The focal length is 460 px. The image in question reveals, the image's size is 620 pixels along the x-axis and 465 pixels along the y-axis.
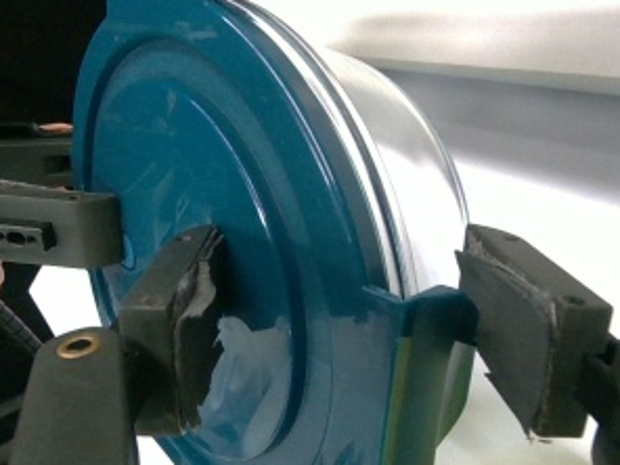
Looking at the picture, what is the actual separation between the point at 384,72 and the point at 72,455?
0.264m

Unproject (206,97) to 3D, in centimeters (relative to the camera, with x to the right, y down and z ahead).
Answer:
(-2.1, -2.8, 9.4)

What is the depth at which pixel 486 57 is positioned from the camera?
0.216 m

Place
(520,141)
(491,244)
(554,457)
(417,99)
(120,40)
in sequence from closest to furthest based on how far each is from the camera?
(491,244), (120,40), (554,457), (520,141), (417,99)

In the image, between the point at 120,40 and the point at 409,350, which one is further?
the point at 120,40

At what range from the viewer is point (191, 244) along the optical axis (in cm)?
8.9

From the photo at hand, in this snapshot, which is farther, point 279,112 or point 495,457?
point 495,457

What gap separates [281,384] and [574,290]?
0.055 m

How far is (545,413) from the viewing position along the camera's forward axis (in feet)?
0.225

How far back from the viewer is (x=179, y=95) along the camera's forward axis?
0.100 m

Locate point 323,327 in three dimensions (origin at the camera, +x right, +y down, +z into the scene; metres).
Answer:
(0.002, 0.017, 0.082)

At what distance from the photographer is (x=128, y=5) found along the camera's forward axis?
0.109 meters

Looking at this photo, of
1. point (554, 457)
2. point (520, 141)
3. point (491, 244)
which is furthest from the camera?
point (520, 141)

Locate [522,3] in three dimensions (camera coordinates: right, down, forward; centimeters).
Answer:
(10.0, -10.8, 21.4)

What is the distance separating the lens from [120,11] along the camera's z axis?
0.115m

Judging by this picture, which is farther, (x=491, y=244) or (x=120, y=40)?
(x=120, y=40)

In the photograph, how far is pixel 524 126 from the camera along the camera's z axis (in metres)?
0.210

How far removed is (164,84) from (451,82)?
0.588 ft

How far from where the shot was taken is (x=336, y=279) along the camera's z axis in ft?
0.255

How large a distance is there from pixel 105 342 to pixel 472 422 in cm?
16.4

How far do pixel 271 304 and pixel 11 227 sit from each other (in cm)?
9.4

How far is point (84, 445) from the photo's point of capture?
48mm

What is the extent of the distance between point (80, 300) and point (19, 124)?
234 mm
